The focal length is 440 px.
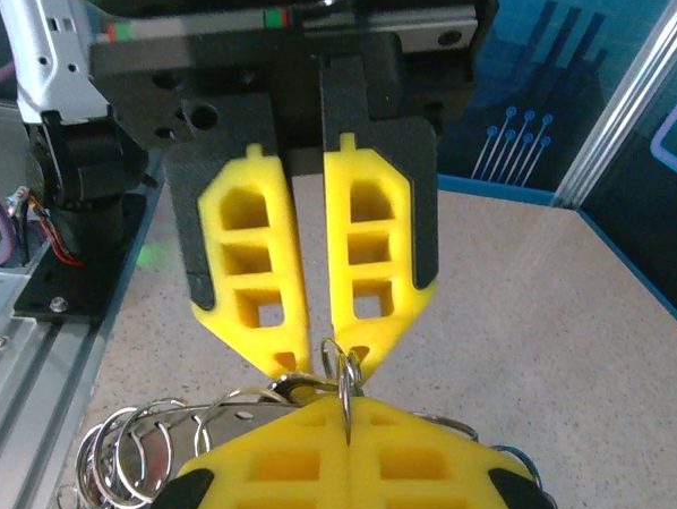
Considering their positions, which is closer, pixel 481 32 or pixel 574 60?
pixel 481 32

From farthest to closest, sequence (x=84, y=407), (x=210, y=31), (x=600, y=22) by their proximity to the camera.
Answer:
(x=600, y=22) > (x=84, y=407) > (x=210, y=31)

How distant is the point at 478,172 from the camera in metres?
0.83

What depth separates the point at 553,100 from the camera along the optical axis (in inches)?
29.85

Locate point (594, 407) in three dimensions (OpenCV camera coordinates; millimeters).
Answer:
(261, 156, 445)

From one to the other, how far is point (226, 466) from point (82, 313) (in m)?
0.38

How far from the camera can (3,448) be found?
297 mm

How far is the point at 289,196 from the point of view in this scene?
109 mm

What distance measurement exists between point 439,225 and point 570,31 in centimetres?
37.4

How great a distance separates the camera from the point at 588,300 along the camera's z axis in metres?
0.59

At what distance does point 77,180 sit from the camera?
358 millimetres

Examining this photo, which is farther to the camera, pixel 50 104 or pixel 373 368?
pixel 50 104

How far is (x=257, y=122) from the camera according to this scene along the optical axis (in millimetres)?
104

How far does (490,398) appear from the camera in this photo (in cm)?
42.5

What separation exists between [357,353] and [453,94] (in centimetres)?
7.7

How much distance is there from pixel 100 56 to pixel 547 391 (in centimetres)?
47.6

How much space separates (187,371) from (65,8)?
28.9 cm

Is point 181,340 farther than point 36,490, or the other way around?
point 181,340

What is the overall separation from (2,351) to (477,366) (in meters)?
0.42

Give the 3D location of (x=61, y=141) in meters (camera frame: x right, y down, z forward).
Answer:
(-0.215, -0.088, 0.343)

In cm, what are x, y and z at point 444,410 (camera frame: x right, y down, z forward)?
(9.6, 14.2, 40.1)

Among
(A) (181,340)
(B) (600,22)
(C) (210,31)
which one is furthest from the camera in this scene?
(B) (600,22)

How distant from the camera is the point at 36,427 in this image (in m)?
0.31
